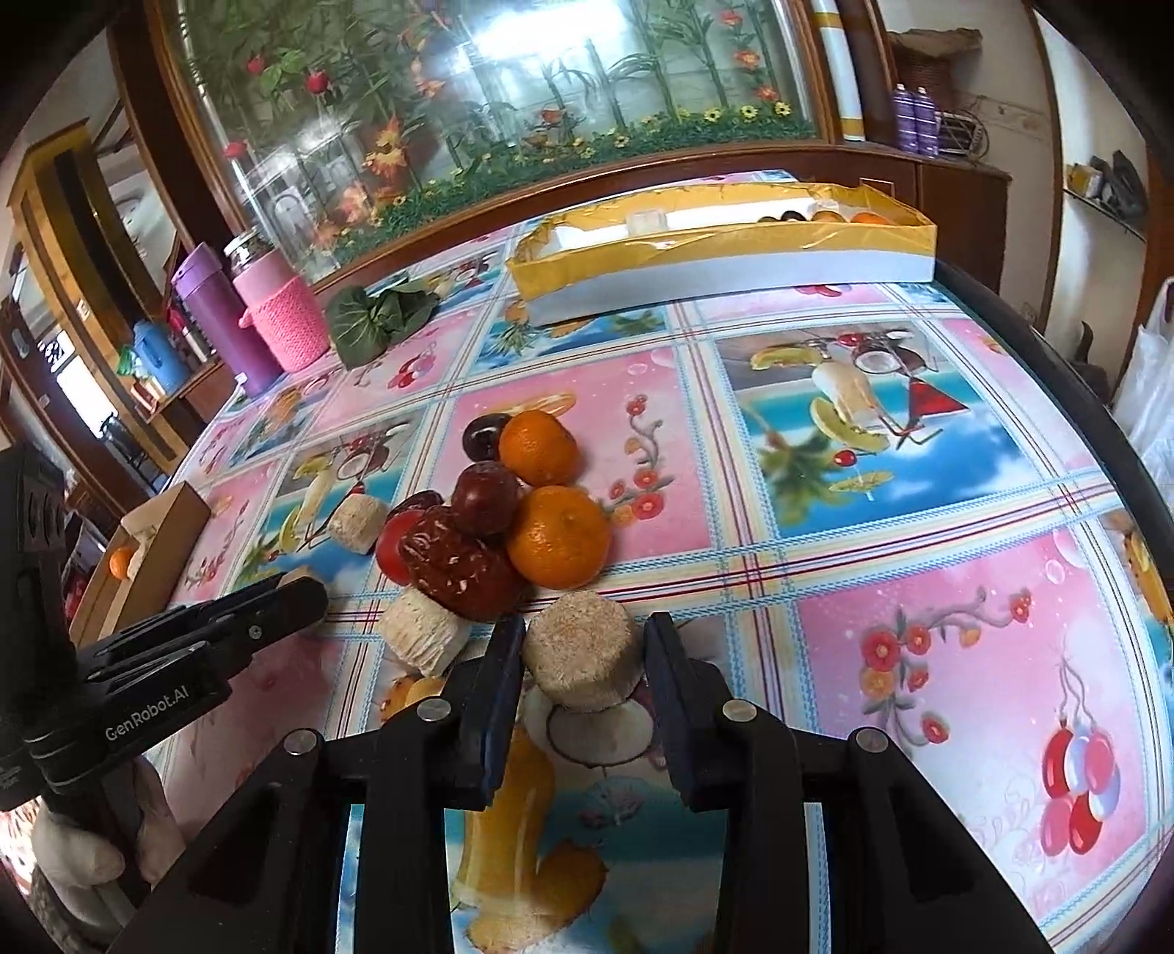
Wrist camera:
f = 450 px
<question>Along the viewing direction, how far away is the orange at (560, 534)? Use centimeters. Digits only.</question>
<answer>13.3</answer>
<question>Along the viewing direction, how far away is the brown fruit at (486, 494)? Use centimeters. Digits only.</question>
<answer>12.5</answer>
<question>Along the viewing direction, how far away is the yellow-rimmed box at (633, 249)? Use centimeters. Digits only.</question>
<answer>23.0</answer>
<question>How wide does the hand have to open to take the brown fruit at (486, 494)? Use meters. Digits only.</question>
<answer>0.019</answer>
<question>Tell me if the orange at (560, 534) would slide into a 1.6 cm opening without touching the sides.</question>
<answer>No</answer>
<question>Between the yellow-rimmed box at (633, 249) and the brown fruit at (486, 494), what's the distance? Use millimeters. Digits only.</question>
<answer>189</answer>
